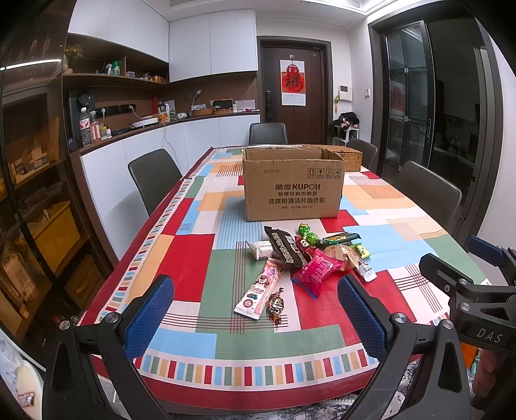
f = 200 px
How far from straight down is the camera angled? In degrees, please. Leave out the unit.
61
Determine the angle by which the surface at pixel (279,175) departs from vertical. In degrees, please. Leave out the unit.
2
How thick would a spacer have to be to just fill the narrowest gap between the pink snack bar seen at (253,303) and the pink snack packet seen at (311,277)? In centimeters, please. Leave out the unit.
2.3
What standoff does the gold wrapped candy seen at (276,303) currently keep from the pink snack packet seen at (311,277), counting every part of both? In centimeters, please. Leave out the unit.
3.3
